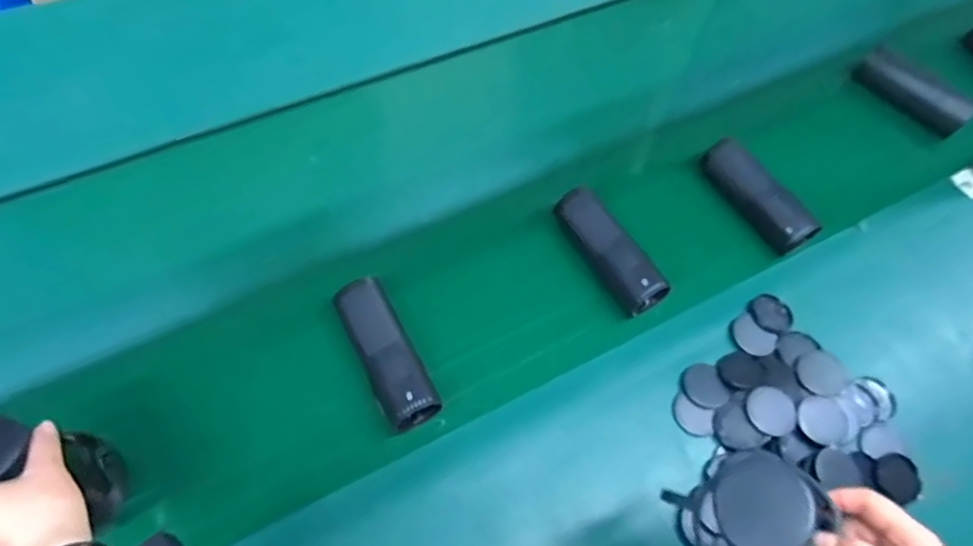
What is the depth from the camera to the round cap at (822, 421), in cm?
63.9
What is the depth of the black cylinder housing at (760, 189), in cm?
77.5
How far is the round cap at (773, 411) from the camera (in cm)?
63.1
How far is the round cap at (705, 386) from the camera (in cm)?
65.9
